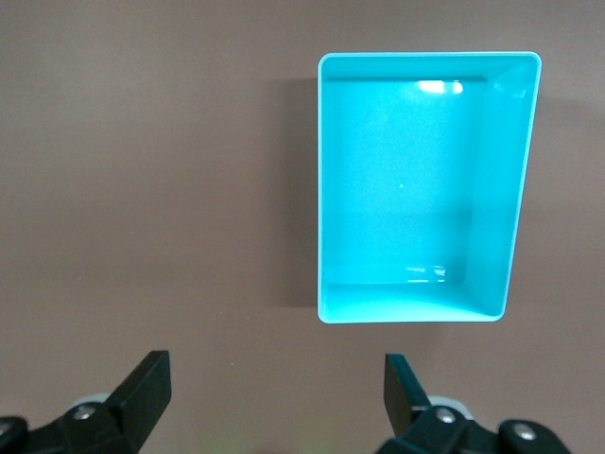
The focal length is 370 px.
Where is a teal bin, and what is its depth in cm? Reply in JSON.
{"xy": [425, 132], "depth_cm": 51.0}
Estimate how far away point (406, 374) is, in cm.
12.8
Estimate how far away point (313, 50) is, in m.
0.48
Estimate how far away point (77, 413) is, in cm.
10.4
